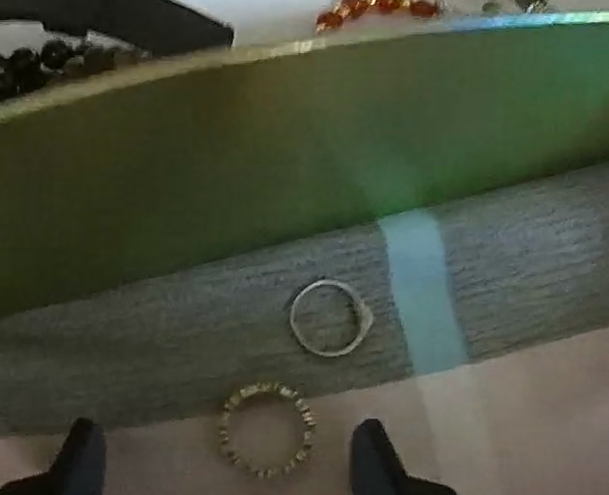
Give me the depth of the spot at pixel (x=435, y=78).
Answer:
9.6 cm
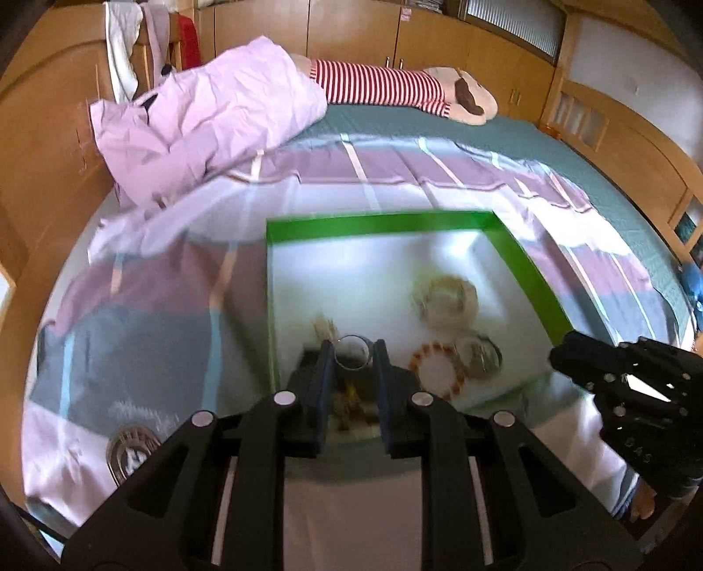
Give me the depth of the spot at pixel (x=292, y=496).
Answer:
16.0 cm
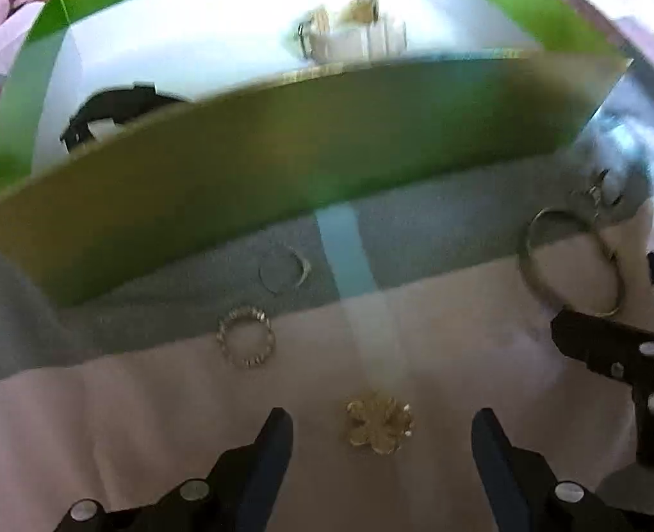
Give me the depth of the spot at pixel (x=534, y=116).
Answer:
15.4 cm
